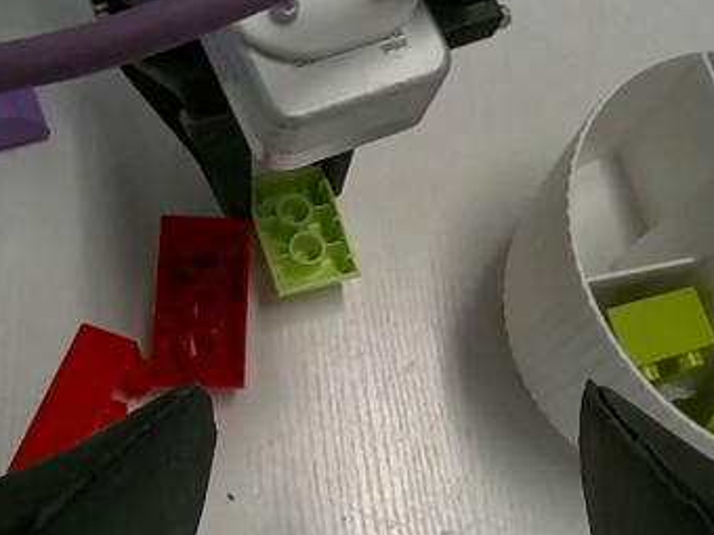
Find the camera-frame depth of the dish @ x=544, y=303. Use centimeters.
It's about 26.3 cm away.

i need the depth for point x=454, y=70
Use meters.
Point x=454, y=70 sits about 0.376 m away.

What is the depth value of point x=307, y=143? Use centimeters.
Looks like 17.0 cm.

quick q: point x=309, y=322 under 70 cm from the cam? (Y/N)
Y

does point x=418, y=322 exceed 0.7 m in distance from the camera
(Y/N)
N

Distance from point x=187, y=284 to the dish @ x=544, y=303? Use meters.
Straight line: 0.126 m.

